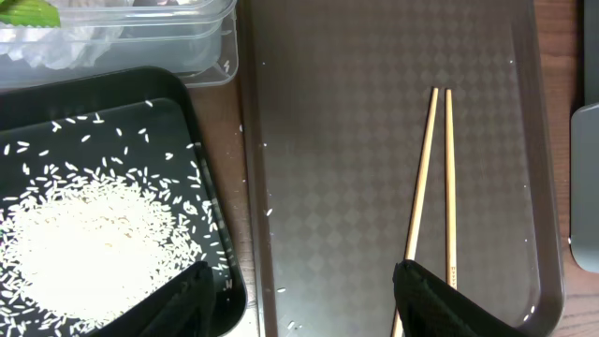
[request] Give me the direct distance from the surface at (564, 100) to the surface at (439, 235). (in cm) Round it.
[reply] 21 cm.
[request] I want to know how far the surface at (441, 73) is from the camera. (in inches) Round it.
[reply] 12 in.
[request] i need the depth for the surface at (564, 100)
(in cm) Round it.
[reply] 33 cm.
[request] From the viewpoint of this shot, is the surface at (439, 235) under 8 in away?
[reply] Nope.
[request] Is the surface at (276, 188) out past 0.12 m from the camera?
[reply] Yep.
